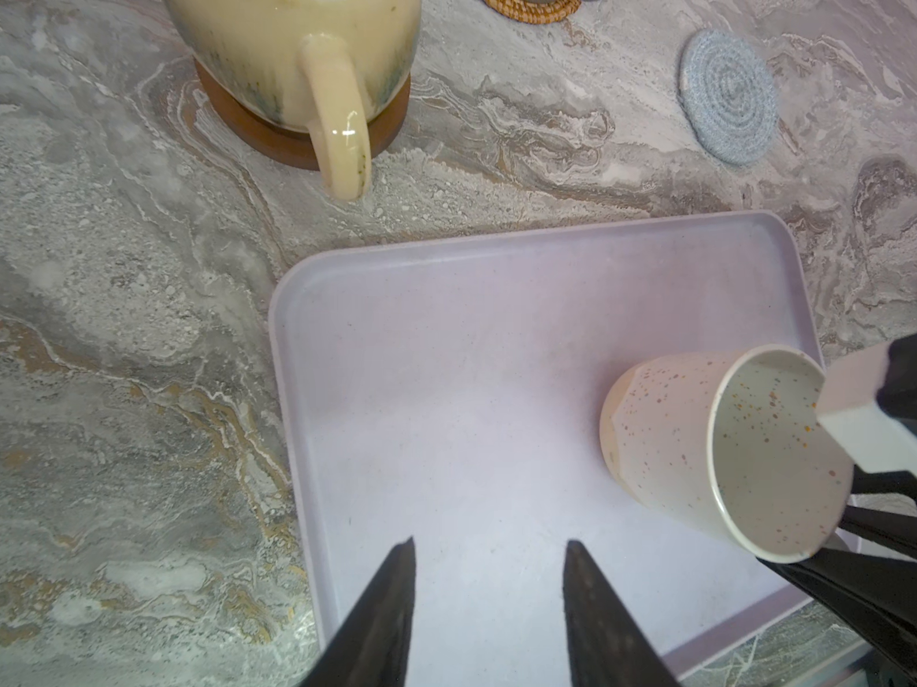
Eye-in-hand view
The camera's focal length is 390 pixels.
The grey-blue coaster located at column 727, row 88 is located 38.5 cm from the end effector's fingertips.
The side of the gripper that the cup located at column 711, row 402 is on is the right.
The side-to-side move that centers the gripper on the tray located at column 453, row 352 is 2.1 cm to the left.
